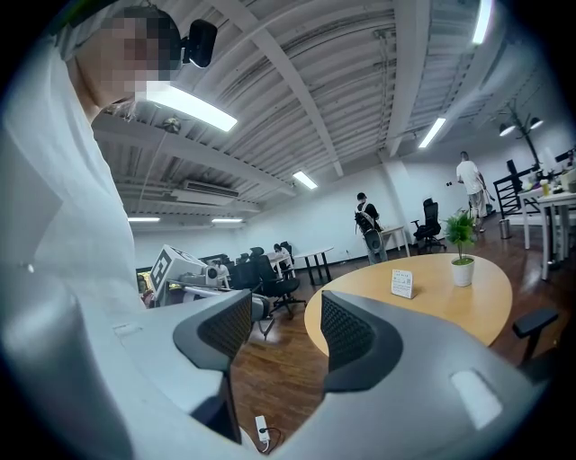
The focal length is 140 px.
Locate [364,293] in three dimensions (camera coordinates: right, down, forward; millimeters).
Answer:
(429, 362, 653)

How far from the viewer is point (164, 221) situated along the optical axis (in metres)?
3.527

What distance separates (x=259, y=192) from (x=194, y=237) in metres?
3.012

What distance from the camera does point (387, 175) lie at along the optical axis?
332.8cm

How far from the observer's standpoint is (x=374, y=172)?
11.458ft

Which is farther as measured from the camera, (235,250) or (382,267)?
(235,250)

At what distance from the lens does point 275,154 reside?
272.2 cm

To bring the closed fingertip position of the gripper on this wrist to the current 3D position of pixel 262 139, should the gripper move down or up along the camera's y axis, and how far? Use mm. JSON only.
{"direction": "up", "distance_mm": 1656}

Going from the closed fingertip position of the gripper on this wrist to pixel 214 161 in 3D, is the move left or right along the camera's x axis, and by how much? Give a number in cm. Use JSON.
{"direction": "left", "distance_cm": 122.2}

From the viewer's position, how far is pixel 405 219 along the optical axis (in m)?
3.069

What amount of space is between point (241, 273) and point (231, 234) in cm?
409.8

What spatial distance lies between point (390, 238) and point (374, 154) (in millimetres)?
2563

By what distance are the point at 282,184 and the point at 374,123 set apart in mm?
2852

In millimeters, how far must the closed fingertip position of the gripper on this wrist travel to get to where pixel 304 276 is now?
4044

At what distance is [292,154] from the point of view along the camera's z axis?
287.2 cm

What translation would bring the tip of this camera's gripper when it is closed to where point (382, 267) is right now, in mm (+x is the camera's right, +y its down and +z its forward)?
(752, 250, 798)

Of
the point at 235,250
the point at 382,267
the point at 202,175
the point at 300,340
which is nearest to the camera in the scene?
the point at 382,267

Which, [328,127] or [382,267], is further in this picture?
[328,127]

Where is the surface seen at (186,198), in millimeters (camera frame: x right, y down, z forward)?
(-2212, -670, 2578)

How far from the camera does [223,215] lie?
5143mm

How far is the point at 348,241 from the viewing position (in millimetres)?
3931

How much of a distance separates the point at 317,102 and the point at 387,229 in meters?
3.243

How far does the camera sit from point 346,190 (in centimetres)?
391.1

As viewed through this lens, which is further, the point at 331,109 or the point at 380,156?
the point at 380,156

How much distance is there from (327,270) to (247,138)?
10.357 ft

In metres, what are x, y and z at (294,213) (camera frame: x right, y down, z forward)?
(0.281, -0.526, 4.746)

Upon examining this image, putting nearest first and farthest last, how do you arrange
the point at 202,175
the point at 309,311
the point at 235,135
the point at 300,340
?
the point at 309,311
the point at 300,340
the point at 235,135
the point at 202,175
